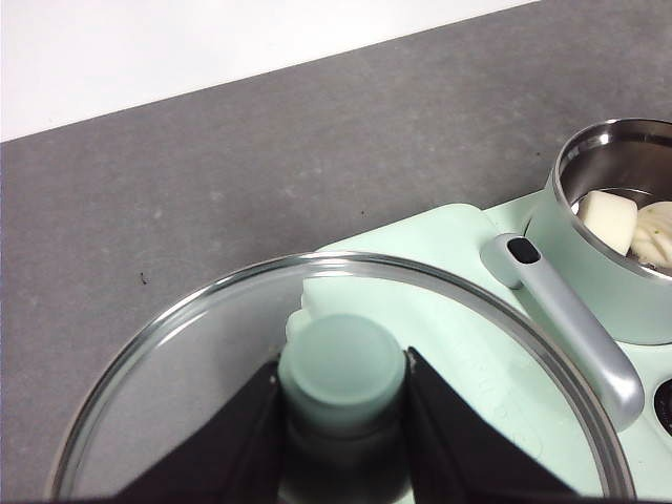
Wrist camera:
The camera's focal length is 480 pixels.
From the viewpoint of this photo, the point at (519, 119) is 0.595 m away.
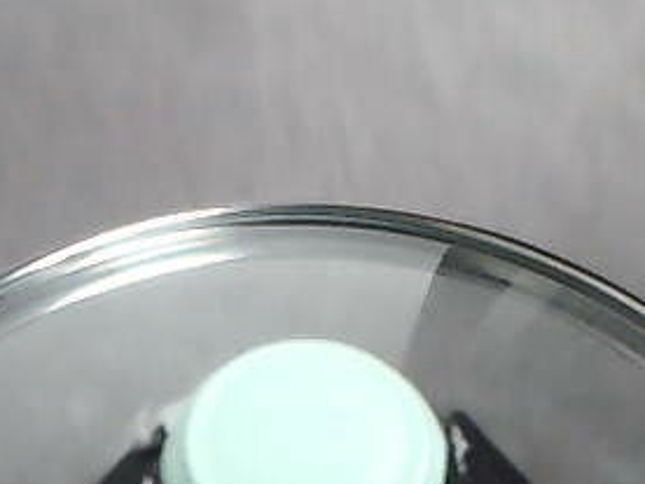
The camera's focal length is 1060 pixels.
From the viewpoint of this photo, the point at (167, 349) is 0.181 m away.
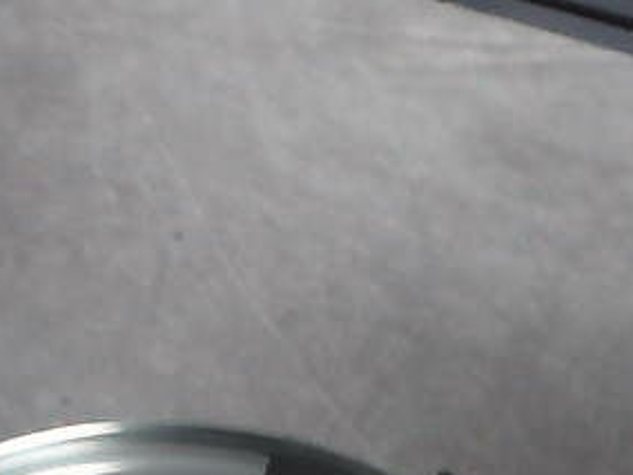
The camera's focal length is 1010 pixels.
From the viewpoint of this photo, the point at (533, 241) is 0.540 m away.
